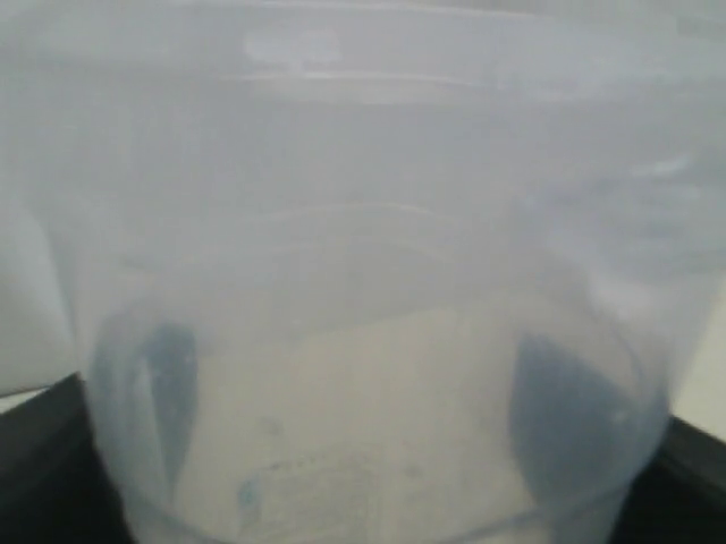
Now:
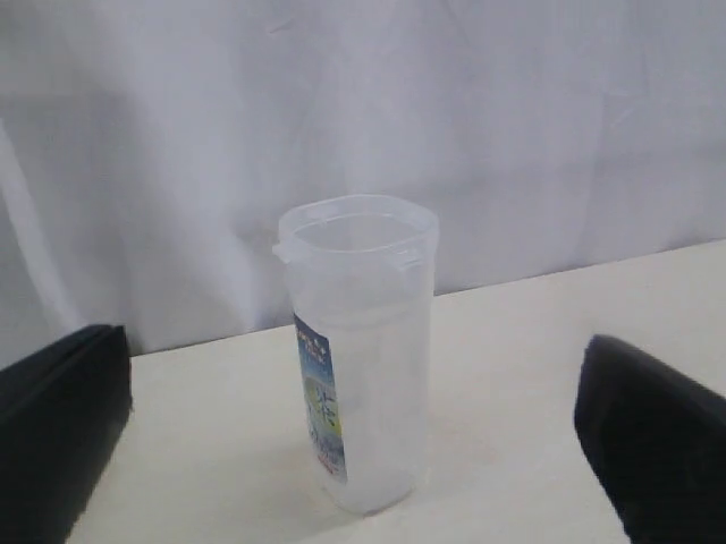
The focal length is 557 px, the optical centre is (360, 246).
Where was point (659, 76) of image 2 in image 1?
out of view
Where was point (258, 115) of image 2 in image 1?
out of view
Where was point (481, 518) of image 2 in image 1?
out of view
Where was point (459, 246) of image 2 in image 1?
[458, 234]
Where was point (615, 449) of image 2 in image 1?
on the gripper
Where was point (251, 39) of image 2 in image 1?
out of view
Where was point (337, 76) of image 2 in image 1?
out of view
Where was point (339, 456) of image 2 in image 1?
out of view
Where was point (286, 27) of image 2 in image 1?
out of view
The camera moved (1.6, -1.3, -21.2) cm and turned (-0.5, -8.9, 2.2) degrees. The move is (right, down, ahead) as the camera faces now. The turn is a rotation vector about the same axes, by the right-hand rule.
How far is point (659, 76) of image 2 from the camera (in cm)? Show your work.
Match in image 1: out of view, so can't triangulate
Estimated depth ~ 54.2 cm
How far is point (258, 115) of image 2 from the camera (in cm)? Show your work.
Match in image 1: out of view, so can't triangulate
Estimated depth ~ 43.2 cm
